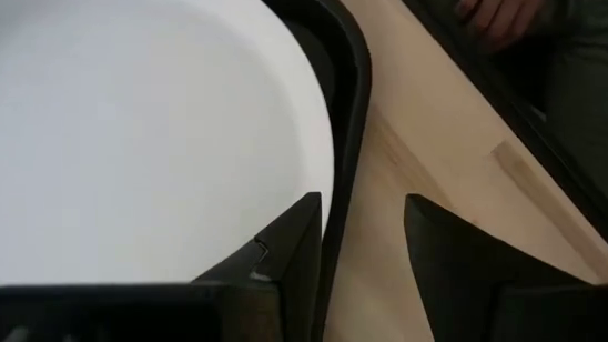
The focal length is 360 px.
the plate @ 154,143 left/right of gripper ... Left.
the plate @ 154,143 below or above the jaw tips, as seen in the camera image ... Above.
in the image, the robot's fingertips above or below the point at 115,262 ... Above.
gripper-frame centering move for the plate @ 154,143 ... Left by 13.4 centimeters, down by 2.9 centimeters.
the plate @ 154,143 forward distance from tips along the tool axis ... 13.8 centimeters.
